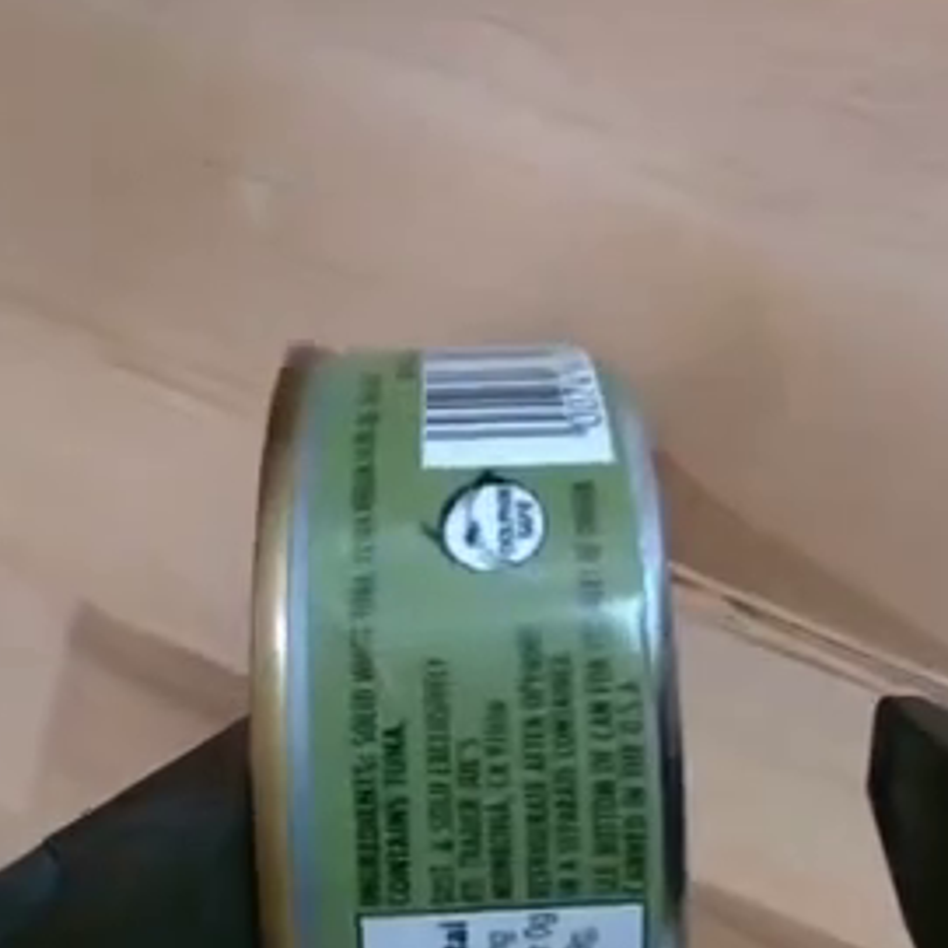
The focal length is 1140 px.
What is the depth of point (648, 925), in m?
0.088
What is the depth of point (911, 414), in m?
0.150
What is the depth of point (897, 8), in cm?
14.0
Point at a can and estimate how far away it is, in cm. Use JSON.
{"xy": [463, 652], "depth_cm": 8.6}
